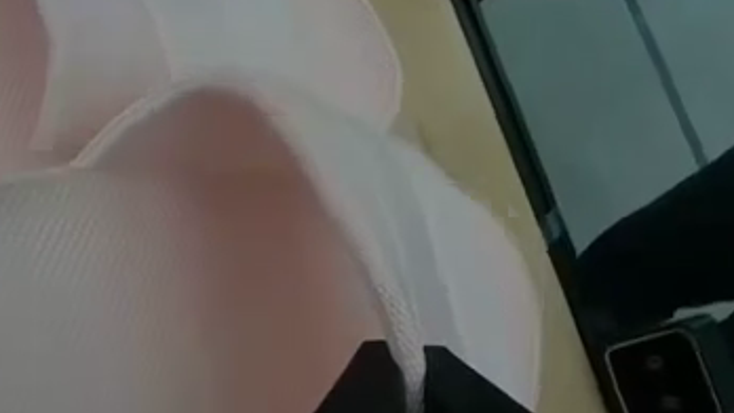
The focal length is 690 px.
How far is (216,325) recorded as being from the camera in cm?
13.6

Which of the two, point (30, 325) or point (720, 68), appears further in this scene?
point (720, 68)

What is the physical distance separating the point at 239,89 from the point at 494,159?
0.817ft

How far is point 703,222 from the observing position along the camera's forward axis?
0.869 meters

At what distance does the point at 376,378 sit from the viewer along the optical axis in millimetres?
89

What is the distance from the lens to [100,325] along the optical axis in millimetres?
137

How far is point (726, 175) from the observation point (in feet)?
2.867

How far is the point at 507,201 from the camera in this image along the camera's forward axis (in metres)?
0.342

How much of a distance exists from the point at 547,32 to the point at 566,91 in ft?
0.644

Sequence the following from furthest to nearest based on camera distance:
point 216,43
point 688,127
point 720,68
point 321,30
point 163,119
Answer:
point 720,68, point 688,127, point 321,30, point 216,43, point 163,119

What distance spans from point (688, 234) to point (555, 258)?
0.623 meters

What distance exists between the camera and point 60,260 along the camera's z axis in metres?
0.136

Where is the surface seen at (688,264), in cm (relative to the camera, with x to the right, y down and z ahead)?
(41.0, 7.6, 88.1)

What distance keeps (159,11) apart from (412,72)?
20.3 cm

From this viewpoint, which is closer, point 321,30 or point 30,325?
point 30,325

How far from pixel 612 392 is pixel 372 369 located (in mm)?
261

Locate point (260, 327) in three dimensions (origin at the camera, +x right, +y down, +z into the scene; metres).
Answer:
(-0.021, 0.024, 0.132)

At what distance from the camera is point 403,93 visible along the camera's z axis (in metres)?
0.332

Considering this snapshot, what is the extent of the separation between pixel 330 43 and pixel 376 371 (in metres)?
0.137

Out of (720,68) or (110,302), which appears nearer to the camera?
(110,302)

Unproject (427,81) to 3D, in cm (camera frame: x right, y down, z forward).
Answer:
(2.9, -6.1, 34.5)

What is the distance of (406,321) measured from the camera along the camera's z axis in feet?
0.313

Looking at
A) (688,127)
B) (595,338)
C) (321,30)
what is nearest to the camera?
(321,30)
